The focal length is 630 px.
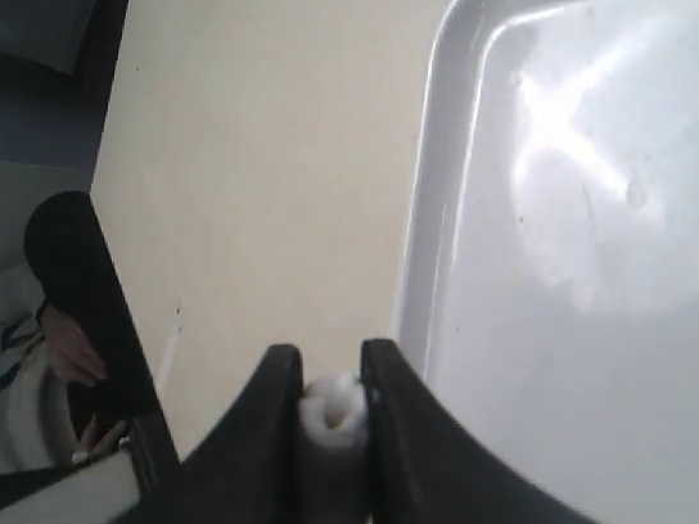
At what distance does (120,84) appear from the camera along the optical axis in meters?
0.692

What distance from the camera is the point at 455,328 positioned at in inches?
8.66

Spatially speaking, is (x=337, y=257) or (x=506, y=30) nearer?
(x=506, y=30)

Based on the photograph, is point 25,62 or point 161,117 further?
point 25,62

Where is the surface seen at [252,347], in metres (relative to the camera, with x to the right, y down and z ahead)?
(-0.054, 0.047, 0.355)

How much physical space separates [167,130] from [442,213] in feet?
1.196

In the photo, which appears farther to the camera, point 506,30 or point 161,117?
point 161,117

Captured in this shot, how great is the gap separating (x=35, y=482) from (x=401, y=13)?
1.187 feet

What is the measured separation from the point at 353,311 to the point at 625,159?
134mm

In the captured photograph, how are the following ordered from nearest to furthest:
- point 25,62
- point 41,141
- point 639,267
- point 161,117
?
point 639,267, point 161,117, point 41,141, point 25,62

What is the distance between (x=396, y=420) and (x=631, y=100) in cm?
12.3

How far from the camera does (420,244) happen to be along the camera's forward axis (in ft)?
0.755

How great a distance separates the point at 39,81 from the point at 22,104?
11.3 centimetres

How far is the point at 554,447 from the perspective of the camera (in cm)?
18.5

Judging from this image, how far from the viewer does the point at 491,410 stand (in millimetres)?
205

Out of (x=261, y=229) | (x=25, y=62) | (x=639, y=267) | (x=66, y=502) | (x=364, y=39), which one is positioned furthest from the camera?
(x=25, y=62)

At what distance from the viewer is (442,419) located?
89 millimetres

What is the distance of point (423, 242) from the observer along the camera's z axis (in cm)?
23.0

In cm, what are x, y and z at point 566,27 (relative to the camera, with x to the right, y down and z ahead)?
(6.4, -6.9, 18.7)

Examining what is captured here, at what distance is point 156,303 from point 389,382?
444 mm

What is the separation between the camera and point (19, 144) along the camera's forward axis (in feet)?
4.703

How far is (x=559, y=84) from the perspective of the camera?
0.616 ft

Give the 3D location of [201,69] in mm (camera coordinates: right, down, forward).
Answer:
(-111, -144, 463)
